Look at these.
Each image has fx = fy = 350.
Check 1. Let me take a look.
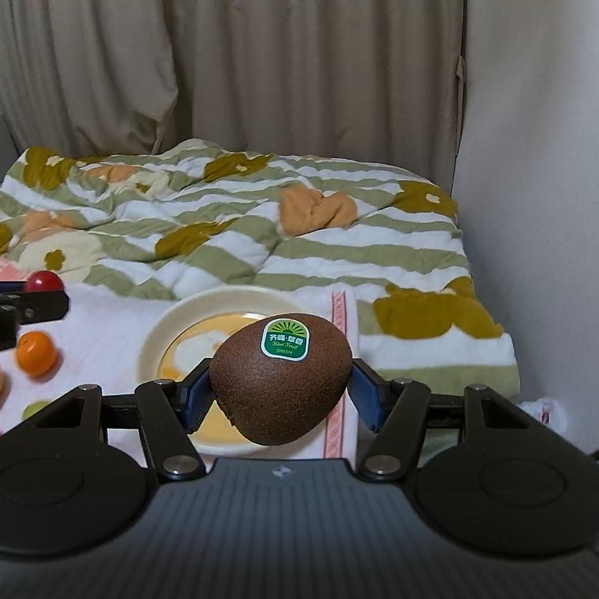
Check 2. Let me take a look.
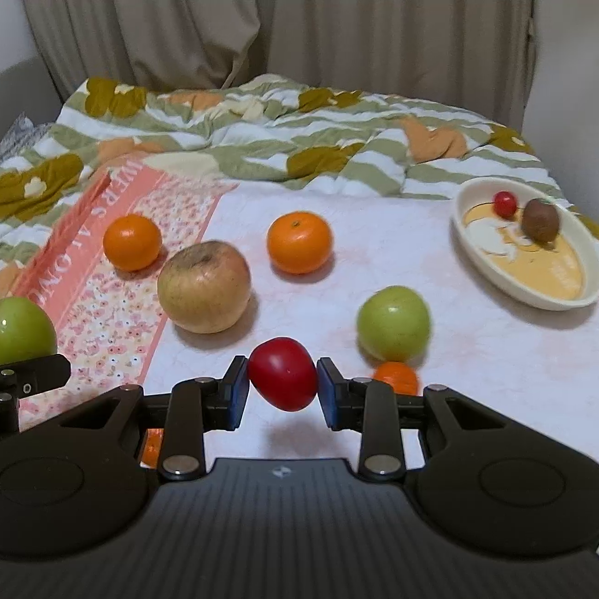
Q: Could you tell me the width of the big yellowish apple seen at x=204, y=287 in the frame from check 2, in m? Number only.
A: 0.070
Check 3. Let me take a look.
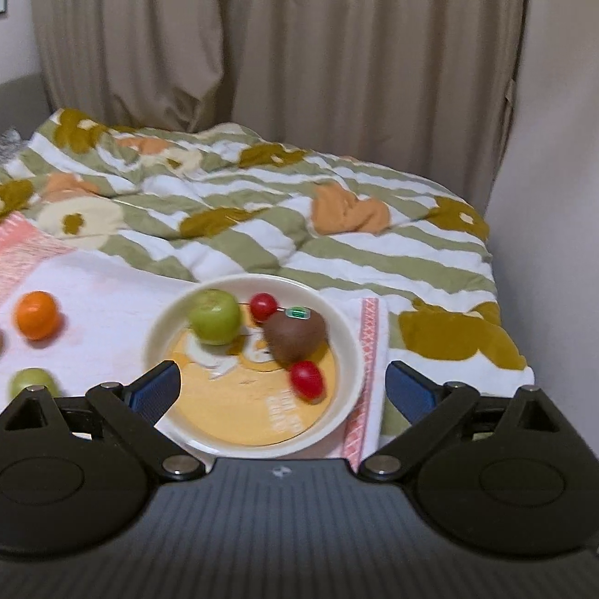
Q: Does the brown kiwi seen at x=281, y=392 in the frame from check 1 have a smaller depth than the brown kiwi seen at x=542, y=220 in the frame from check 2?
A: Yes.
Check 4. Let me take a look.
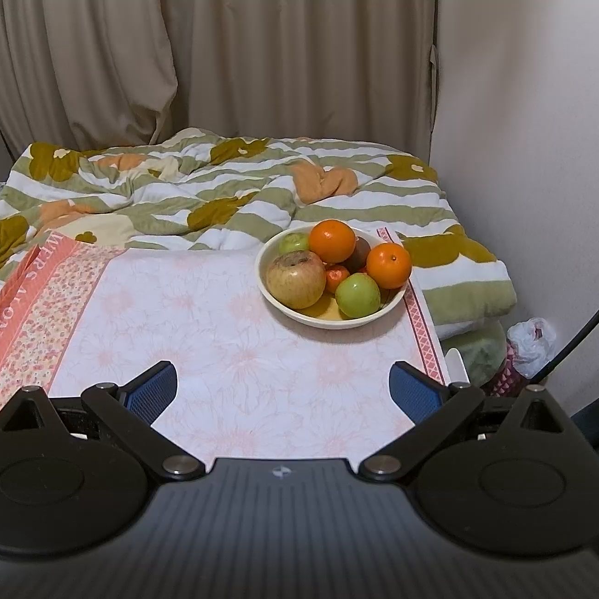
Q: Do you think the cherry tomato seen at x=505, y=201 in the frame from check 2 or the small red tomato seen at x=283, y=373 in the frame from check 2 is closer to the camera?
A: small red tomato
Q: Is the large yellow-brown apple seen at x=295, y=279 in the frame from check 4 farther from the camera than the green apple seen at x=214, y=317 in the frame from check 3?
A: Yes.
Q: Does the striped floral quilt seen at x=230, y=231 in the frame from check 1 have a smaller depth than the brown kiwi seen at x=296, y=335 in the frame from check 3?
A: No.
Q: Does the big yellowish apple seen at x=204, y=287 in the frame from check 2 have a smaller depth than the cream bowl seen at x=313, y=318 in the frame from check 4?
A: Yes.
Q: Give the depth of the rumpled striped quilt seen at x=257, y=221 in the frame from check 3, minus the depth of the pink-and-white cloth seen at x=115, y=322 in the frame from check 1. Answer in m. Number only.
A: 0.359
